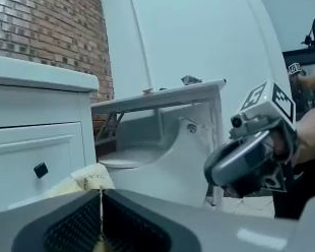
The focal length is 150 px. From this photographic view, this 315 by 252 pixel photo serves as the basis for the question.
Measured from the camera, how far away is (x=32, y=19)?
22.63 inches

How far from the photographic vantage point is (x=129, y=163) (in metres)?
0.729

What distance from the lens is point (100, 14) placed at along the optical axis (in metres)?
1.259

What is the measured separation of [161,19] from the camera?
1.195 meters

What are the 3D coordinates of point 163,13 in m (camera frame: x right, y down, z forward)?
(0.117, -0.950, 1.183)

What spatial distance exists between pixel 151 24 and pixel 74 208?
1.468 metres

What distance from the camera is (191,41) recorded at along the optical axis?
116.0 centimetres

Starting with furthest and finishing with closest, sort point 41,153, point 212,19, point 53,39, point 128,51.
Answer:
point 128,51 > point 212,19 > point 53,39 > point 41,153

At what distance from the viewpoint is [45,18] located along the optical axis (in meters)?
0.658

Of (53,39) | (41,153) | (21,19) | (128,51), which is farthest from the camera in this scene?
(128,51)

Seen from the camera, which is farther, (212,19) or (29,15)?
(212,19)

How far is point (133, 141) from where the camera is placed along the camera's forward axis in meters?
1.278

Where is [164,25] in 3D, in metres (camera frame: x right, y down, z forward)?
(0.109, -0.828, 1.194)

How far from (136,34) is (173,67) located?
1.536 ft

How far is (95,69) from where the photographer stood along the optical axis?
1121mm

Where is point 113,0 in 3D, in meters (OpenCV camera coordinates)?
(-0.352, -1.319, 1.278)

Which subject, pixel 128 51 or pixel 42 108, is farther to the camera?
pixel 128 51

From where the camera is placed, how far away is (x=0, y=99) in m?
0.191

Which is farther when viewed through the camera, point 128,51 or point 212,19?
point 128,51

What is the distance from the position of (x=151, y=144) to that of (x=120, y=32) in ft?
3.533

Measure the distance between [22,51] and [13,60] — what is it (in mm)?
588

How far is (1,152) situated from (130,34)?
1.416 m

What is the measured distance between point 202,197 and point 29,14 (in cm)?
139.8
